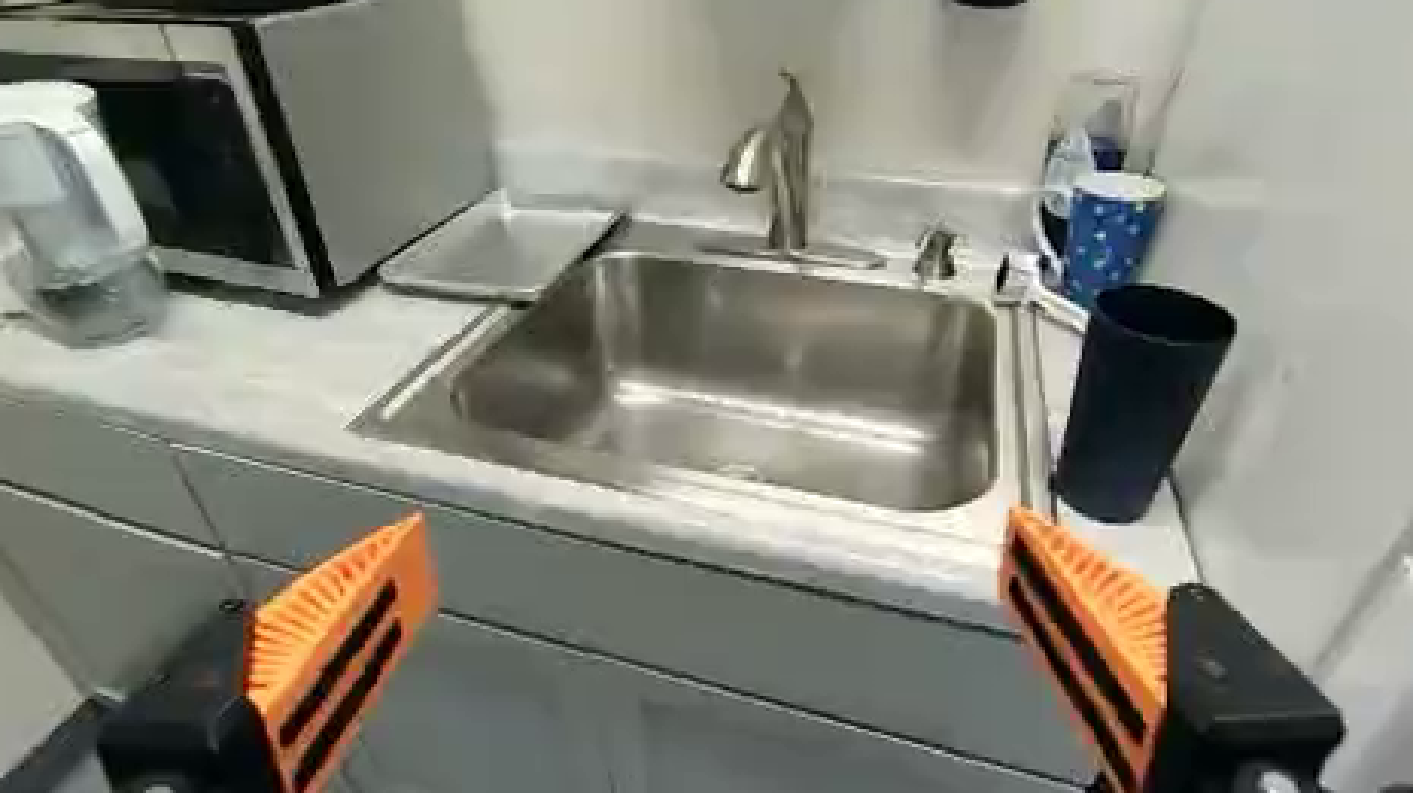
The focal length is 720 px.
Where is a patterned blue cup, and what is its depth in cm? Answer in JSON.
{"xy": [1116, 208], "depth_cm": 75.0}
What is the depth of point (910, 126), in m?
0.943
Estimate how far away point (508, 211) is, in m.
1.105
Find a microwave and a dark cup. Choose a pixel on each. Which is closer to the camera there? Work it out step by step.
Microwave: at (293, 147), depth ~ 76.1 cm
Dark cup: at (1110, 439), depth ~ 52.5 cm
Comparison: 52.5 < 76.1
Answer: dark cup
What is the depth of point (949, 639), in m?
0.576
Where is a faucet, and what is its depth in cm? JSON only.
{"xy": [764, 162], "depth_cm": 72.4}
